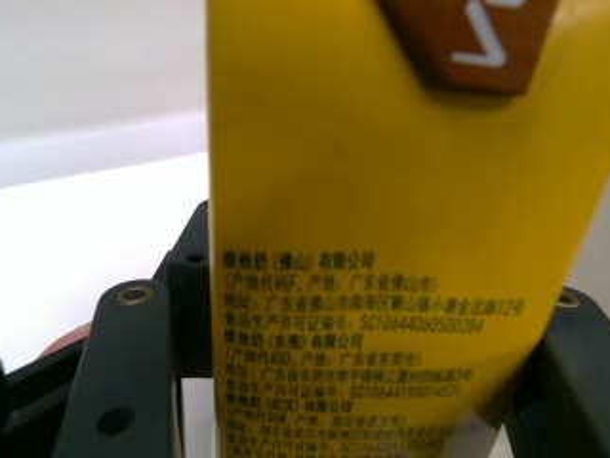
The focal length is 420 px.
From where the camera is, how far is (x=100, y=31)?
0.153 metres

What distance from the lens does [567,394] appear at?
5.8cm

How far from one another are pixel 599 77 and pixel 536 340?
0.038m

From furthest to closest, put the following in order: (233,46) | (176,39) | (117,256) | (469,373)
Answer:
(176,39) > (117,256) > (469,373) > (233,46)

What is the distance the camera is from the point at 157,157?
176 millimetres

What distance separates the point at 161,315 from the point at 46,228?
10.2cm

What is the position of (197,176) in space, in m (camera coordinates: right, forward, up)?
(-0.045, 0.172, 0.022)

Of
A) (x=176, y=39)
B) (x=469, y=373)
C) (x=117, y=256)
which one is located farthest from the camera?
(x=176, y=39)

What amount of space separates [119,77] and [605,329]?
0.178 meters

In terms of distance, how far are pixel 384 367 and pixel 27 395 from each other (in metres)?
0.055

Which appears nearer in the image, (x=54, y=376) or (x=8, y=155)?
(x=54, y=376)

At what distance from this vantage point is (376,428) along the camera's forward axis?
6.7 cm

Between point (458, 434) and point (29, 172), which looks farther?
point (29, 172)

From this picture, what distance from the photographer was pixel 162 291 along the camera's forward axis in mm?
77

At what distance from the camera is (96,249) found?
14.3 centimetres

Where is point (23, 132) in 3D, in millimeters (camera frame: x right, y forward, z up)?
(-115, 165, 39)

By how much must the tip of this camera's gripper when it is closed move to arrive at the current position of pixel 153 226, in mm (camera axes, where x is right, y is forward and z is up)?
(-64, 41, 3)

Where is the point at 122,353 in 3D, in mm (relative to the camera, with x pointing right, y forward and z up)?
(-27, 60, -18)

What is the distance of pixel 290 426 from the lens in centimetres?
6.6

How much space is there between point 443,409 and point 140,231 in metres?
0.121

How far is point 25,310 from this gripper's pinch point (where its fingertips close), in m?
0.097

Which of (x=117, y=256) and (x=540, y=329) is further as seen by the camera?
(x=117, y=256)

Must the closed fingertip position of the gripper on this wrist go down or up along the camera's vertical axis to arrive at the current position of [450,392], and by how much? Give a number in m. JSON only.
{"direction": "down", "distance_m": 0.024}

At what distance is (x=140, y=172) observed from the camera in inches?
6.65

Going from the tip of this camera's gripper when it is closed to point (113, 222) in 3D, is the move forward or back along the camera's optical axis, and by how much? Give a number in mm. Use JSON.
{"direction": "forward", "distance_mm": 39}

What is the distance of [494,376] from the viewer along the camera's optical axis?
0.065m

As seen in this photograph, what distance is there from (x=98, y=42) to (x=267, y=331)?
14.9 centimetres
